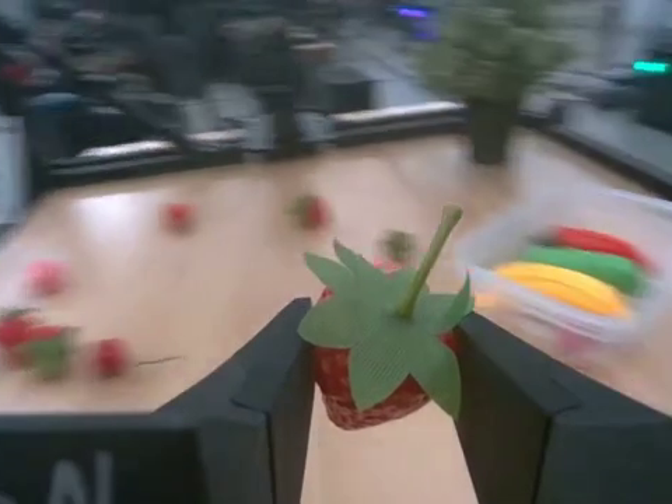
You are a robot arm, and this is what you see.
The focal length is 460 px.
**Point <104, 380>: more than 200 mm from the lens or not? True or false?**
true

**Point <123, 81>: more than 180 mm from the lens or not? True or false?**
true

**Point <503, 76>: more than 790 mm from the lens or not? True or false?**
false

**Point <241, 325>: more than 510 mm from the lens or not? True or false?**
false

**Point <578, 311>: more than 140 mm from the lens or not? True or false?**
true

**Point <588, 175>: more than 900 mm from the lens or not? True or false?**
false

